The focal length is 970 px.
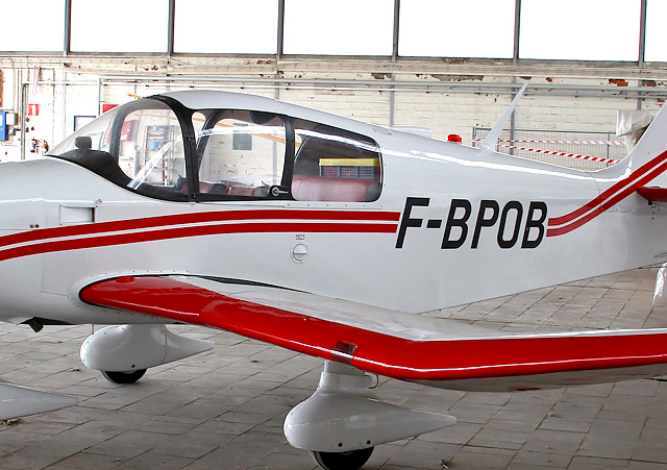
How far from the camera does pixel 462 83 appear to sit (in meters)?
22.4

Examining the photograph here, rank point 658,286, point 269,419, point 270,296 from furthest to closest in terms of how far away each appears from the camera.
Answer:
point 658,286 > point 269,419 > point 270,296

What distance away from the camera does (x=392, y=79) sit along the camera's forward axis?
22.8 m

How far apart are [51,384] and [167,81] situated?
17.5m

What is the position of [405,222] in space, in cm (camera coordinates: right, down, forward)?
(47, -8, 623)

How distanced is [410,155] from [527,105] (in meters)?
16.5

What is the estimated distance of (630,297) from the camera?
13.5 meters

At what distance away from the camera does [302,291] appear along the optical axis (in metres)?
5.98

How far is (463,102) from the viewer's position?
2247cm

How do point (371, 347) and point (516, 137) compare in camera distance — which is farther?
point (516, 137)

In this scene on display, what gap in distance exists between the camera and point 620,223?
7026 mm

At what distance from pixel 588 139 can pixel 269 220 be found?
1697 centimetres

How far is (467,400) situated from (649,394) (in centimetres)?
151

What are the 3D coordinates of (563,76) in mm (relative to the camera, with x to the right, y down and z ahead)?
(5136, -3537, 21682)

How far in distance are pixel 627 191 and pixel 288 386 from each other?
9.71 ft

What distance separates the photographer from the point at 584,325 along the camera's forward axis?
10.9 m

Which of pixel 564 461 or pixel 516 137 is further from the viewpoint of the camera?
pixel 516 137

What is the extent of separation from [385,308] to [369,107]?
17622 millimetres

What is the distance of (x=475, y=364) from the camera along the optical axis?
12.6ft

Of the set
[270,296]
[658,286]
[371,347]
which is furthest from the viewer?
[658,286]

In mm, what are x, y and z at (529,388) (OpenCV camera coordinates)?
(811, 632, 3981)

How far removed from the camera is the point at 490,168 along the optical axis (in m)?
6.53

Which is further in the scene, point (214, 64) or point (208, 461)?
point (214, 64)
